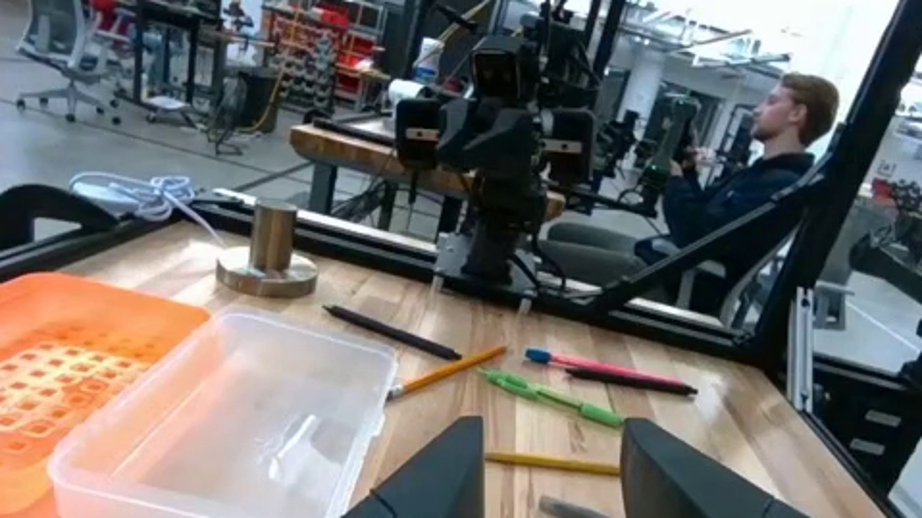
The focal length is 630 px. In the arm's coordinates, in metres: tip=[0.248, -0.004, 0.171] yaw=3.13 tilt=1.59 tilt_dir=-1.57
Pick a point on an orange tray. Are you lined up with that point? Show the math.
Orange tray: at (10, 357)
Going straight down, the gripper lands: below the image
Error right in the image ≈ -0.302 m
Error up in the image ≈ 0.275 m
Image right, in the arm's axes = (cos(yaw), sin(yaw)) = (cos(3.13), sin(3.13)) = (-1.000, 0.012)
Image up, in the arm's axes = (-sin(yaw), cos(yaw)) = (-0.012, -1.000)
Move = error right × image right + error up × image up = -0.302 × (-1.000, 0.012) + 0.275 × (-0.012, -1.000) = (0.299, -0.279) m
New position = tip + move = (0.248, -0.004) + (0.299, -0.279) = (0.547, -0.283) m
Distance to move = √(0.299² + (-0.279)²) = 0.409 m
Lined up (within 0.02 m)? 0.409 ≥ 0.02, so no
